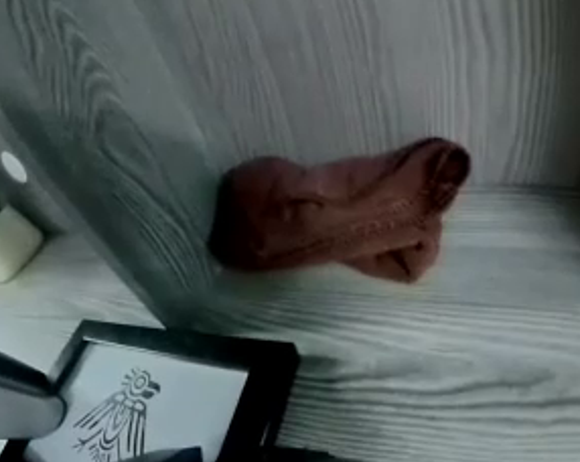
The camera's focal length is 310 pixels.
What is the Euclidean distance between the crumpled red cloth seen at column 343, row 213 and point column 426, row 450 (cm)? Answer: 11.5 centimetres.
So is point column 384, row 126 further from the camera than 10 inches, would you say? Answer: No.
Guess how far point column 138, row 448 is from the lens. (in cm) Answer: 9.7 centimetres.
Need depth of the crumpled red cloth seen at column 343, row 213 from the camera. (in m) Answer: 0.164 metres.
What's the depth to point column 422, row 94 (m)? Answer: 0.170 metres.
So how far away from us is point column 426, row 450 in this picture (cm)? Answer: 8.8 centimetres.
